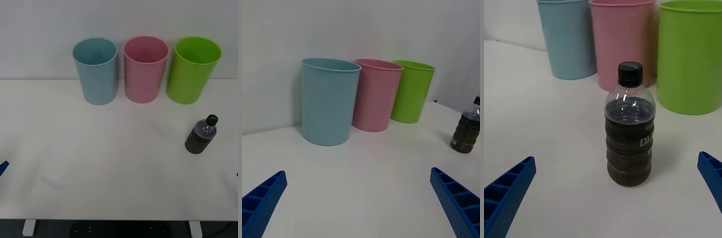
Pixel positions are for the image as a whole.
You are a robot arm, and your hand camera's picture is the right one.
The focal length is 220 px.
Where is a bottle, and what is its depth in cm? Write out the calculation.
Pixel: (630, 126)
Edges: (605, 124), (653, 124)
Apparent size = 653 - 605 = 48 px
True size: about 6.4 cm
Depth = focal length * true size / apparent size = 220 * 6.4 / 48 = 29.3 cm
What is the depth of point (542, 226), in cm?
28.0
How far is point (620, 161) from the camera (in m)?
0.303
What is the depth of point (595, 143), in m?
0.414
